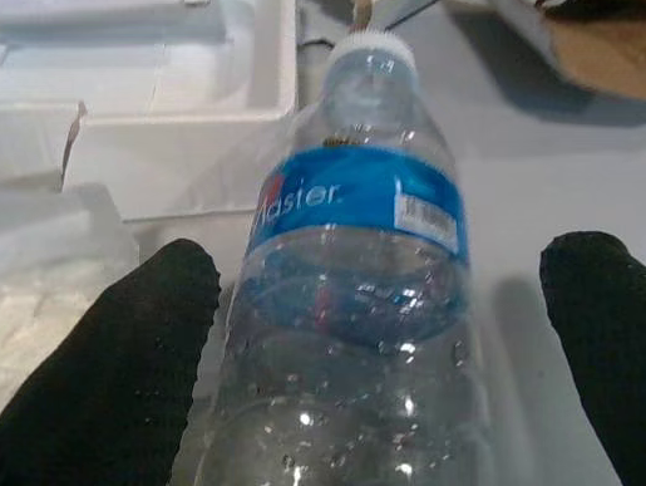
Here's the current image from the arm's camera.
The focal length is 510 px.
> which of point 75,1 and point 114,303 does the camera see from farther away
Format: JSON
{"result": "point 75,1"}
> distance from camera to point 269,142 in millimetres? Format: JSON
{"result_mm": 143}
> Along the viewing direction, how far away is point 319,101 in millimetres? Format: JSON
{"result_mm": 138}
